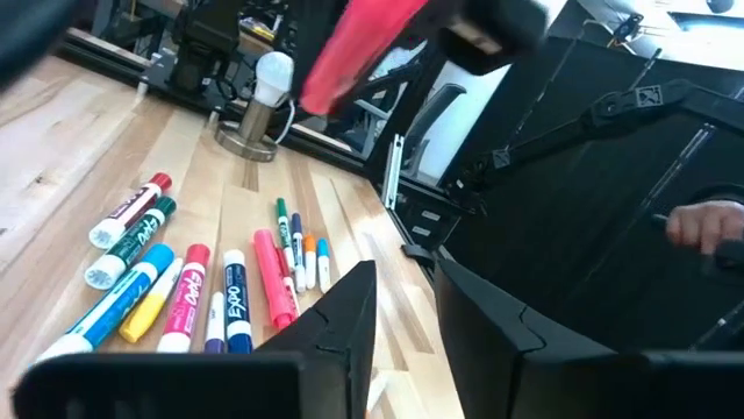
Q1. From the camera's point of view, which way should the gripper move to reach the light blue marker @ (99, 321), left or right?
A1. Left

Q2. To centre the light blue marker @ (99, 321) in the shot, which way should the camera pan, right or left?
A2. Left

